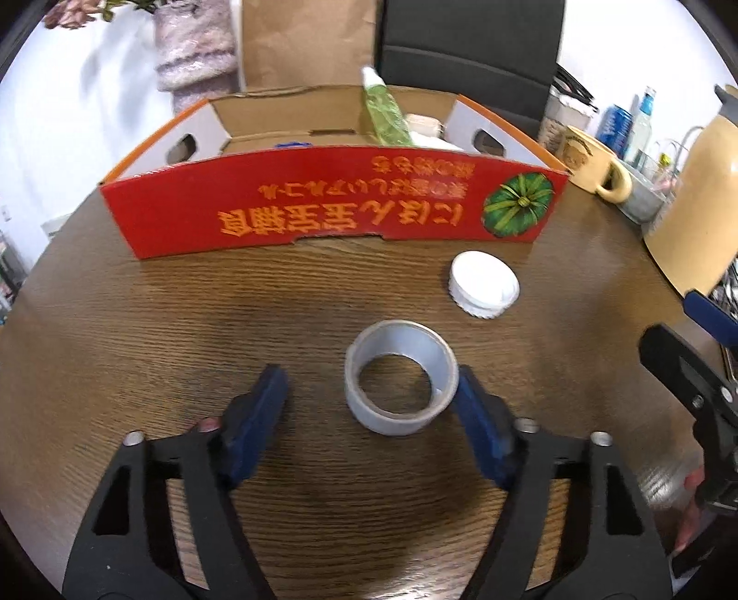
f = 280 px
(1) How far back from the lens is the point at (x=495, y=309)? Roughly is fine.
Solution: The camera is 6 inches from the point at (x=495, y=309).
(2) Which object lies further away from the lens, the point at (x=537, y=84) or the point at (x=255, y=186)?
Solution: It's the point at (x=537, y=84).
(3) Of the point at (x=488, y=458) and the point at (x=377, y=479), which lies nearer to the camera?
Solution: The point at (x=488, y=458) sits closer.
(4) The point at (x=365, y=209) — depth? Roughly is fine.
Solution: It's 6 inches away.
(5) In this picture, how far from the camera is the point at (x=266, y=221)? Roughly is fine.
Solution: The depth is 6 inches.
